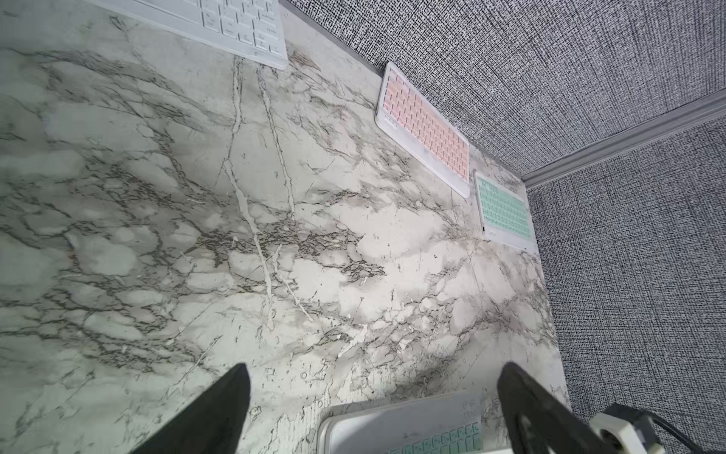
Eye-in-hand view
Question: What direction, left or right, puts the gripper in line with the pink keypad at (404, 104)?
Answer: right

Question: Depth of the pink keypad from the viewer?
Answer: ~0.454 m

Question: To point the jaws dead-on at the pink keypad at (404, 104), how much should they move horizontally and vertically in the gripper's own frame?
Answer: right by 0.061 m, up by 0.072 m

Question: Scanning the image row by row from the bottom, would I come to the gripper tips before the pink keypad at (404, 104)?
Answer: yes

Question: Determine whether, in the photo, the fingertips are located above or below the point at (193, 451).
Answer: above

